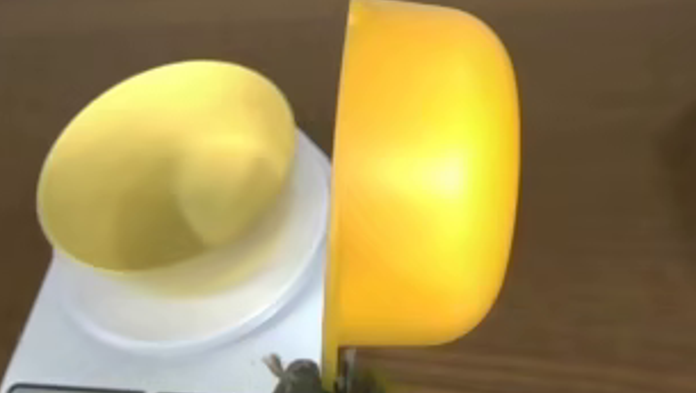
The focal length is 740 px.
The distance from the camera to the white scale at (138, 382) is 33.3 cm.
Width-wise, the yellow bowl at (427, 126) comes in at 2.4 cm.
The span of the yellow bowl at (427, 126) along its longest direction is 4.5 cm.
